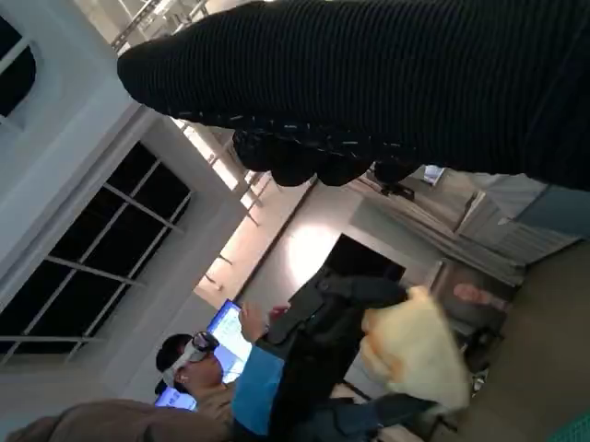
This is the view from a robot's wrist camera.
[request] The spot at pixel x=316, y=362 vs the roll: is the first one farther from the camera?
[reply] Yes
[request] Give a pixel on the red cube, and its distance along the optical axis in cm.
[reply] I'd need a view that shows the red cube, and this one doesn't.
